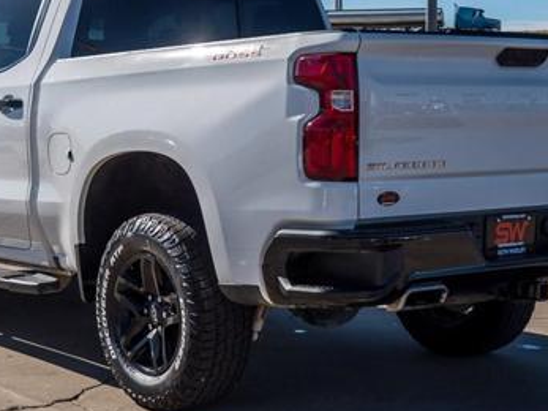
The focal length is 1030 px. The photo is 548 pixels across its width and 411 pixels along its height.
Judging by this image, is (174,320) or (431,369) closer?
(174,320)

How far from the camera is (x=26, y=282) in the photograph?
16.3ft

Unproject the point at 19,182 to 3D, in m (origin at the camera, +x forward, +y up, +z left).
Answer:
(5.12, 0.11, 1.27)

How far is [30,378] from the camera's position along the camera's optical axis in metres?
5.07

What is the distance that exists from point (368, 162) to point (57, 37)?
2.06m

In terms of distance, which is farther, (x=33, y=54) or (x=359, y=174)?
(x=33, y=54)

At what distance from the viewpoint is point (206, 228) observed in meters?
4.21

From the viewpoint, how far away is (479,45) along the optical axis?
4.09m

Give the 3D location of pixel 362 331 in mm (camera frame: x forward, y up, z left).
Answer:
(6235, -747, -526)

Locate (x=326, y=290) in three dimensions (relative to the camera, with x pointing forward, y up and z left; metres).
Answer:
(3.78, -0.31, -0.19)

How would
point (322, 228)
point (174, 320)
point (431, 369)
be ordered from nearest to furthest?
point (322, 228), point (174, 320), point (431, 369)

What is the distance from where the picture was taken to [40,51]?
16.8ft

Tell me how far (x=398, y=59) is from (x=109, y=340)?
1.88 metres

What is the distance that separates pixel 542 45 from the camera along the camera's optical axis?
4.30 meters

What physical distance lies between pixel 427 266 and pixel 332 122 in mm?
640

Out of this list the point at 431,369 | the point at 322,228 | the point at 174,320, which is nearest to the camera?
the point at 322,228

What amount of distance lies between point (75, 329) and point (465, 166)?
9.82ft

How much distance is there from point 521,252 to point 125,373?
5.89 ft

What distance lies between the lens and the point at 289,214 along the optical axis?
12.5 ft

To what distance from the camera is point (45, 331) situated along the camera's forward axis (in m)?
6.13

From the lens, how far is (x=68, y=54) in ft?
16.6

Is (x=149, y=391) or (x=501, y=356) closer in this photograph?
(x=149, y=391)

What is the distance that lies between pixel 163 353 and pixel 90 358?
43.5 inches
